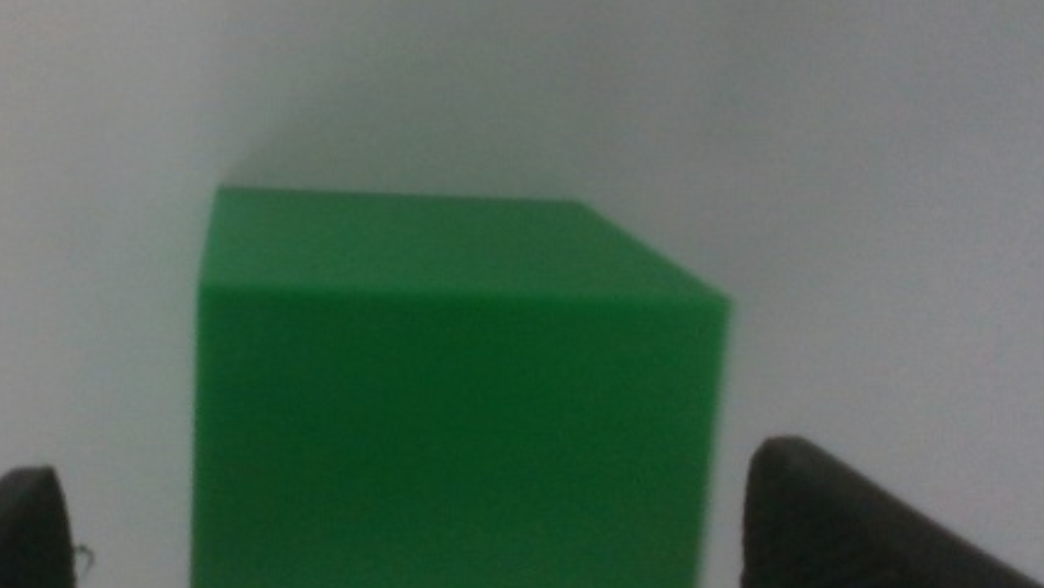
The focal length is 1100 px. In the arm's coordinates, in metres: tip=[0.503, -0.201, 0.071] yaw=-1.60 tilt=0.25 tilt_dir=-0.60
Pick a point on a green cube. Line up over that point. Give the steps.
Green cube: at (454, 442)
Spot straight below the gripper: (427, 529)
Offset right in the image: about 0.001 m
Offset up in the image: about 0.014 m
Image right, in the arm's axes = (cos(yaw), sin(yaw)) = (cos(-1.60), sin(-1.60)) = (-0.029, -1.000)
Image up, in the arm's axes = (-sin(yaw), cos(yaw)) = (1.000, -0.029)
Move = offset right * image right + offset up * image up = 0.001 * (-0.029, -1.000) + 0.014 * (1.000, -0.029) = (0.014, -0.001) m
Target = tip + move = (0.503, -0.201) + (0.014, -0.001) = (0.517, -0.202) m
Distance to move = sqrt(0.014^2 + (-0.001)^2) = 0.014 m
Lined up to begin with (within 0.02 m)? 0.014 < 0.02, so yes
